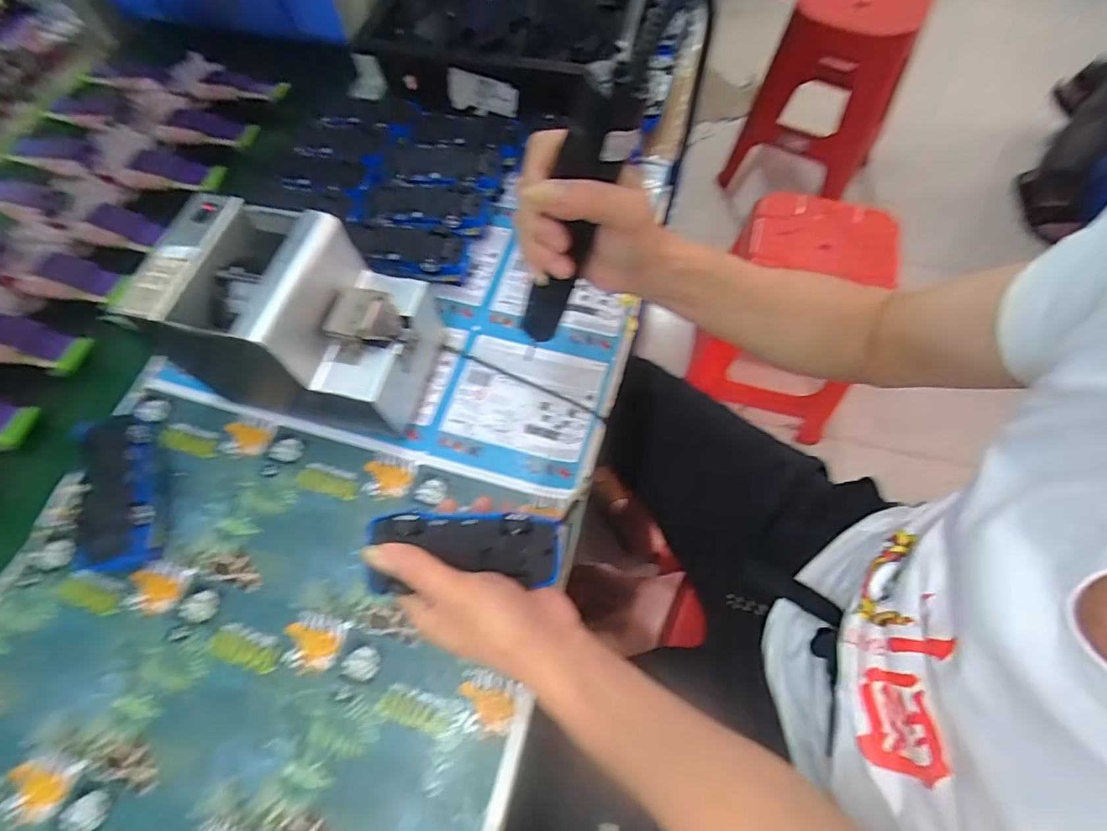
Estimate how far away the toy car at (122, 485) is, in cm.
43.1
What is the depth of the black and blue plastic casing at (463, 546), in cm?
33.8
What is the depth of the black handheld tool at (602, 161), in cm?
33.2
